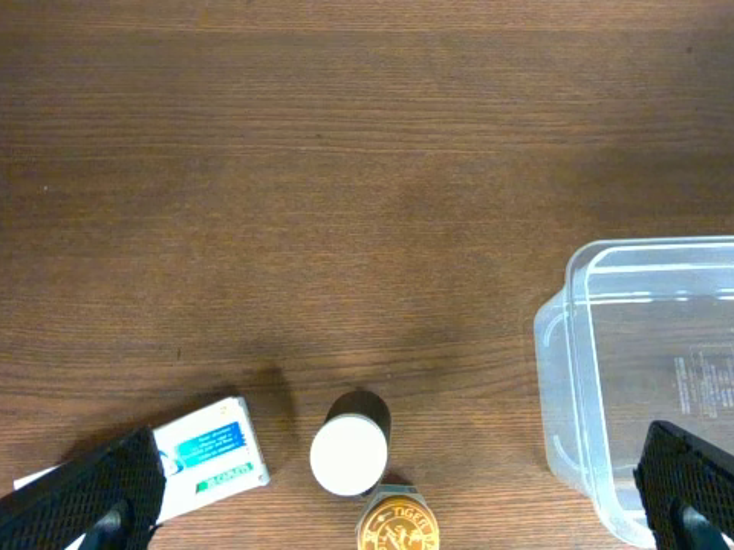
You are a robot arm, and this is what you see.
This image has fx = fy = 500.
Query: Which side of the fingers is the container near (717, 335) on, and how far over?
Result: right: 207 millimetres
Query: tcp to the container near (717, 335) along the approach axis, how far
Result: roughly 205 millimetres
